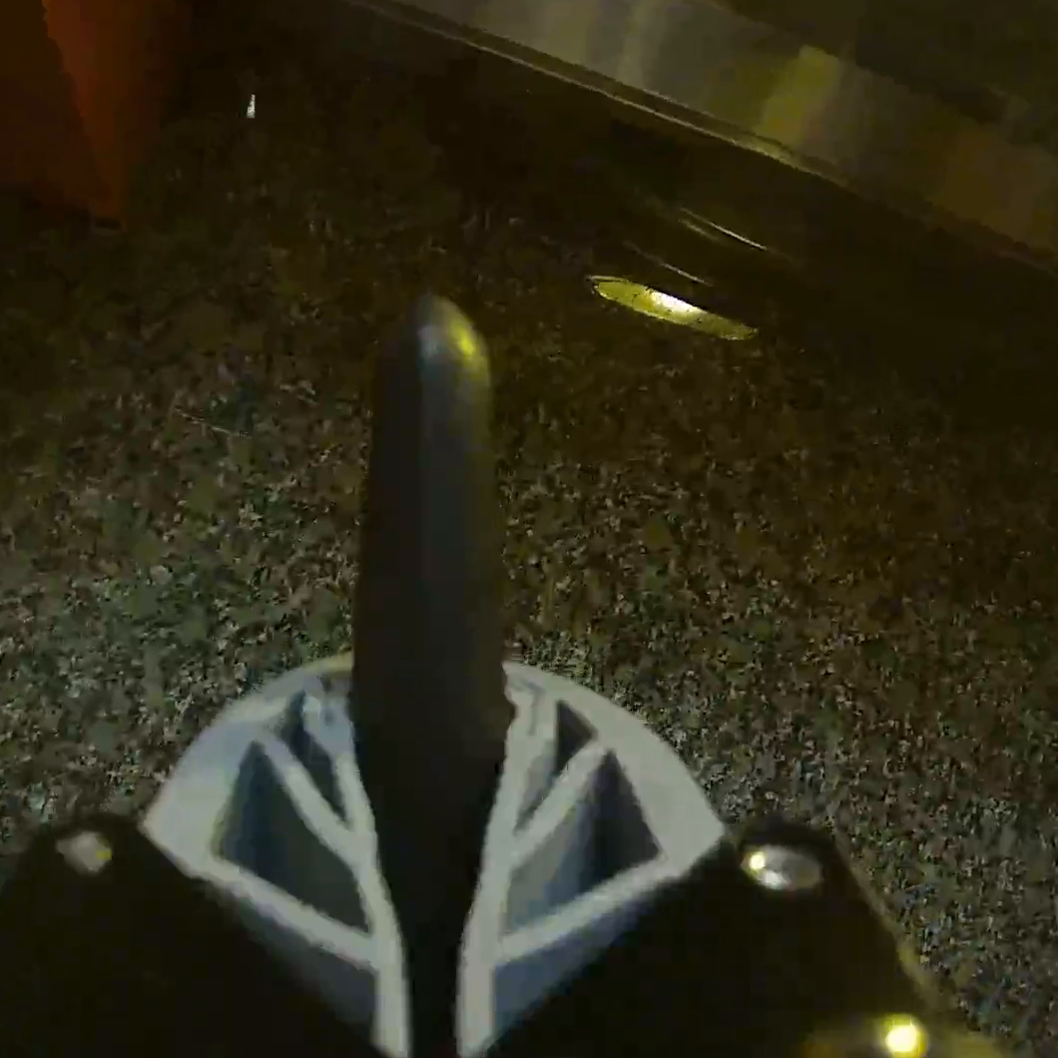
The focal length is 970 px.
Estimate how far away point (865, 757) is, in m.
0.545
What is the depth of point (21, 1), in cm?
32.1
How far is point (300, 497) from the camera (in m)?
0.517
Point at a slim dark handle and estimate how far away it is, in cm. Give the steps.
Position in the image: (429, 465)
Edges: (352, 682), (505, 673)
Size in the image = √((505 - 352)² + (682 - 673)²) = 153 px
Physical size ≈ 1.6 cm
Distance = focal length · physical size / size in the image = 970 · 1.6 / 153 = 10.1 cm
